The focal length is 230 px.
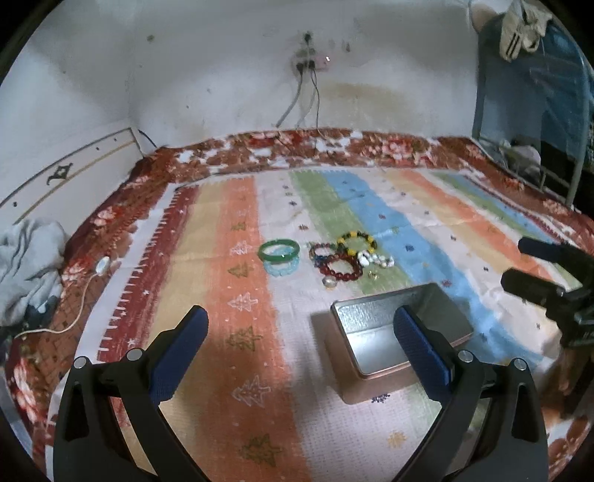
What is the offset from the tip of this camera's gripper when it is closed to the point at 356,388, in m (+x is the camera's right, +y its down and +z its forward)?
(0.049, 0.089, 0.035)

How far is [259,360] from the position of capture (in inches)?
9.23

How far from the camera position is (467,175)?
0.892m

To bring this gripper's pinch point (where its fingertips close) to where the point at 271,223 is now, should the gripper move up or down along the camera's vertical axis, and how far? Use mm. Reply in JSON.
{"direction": "up", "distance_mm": 81}

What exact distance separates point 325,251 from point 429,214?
33.6 cm

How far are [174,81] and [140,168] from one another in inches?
19.41

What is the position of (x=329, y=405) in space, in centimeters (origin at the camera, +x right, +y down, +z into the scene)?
(2.9, 16.5, 19.1)

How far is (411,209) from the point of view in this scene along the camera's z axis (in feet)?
1.814

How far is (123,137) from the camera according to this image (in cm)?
78.2

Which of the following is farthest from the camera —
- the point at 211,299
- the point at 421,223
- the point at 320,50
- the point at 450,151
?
the point at 450,151

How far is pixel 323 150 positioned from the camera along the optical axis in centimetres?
95.8

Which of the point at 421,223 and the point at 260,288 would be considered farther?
the point at 421,223

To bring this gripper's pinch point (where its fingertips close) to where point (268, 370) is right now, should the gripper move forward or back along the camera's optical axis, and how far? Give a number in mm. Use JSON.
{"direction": "forward", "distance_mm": 94}

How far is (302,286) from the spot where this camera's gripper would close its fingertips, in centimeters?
21.2

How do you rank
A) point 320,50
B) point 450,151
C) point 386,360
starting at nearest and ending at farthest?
1. point 386,360
2. point 320,50
3. point 450,151

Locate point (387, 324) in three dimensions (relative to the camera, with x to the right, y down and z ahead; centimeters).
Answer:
(11.2, 10.4, 27.0)

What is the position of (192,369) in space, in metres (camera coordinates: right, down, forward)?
(-0.126, 0.145, 0.216)

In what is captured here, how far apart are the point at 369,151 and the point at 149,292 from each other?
1026mm

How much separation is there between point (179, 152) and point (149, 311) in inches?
35.22

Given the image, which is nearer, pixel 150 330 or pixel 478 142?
pixel 150 330

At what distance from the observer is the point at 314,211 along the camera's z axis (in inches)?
21.09

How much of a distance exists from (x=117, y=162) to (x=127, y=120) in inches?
11.95

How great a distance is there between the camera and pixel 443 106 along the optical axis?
103.4 centimetres

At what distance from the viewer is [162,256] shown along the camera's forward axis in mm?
394

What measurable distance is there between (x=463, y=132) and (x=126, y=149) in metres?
2.036

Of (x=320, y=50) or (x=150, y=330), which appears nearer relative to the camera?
(x=150, y=330)

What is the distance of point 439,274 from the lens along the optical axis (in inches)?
13.65
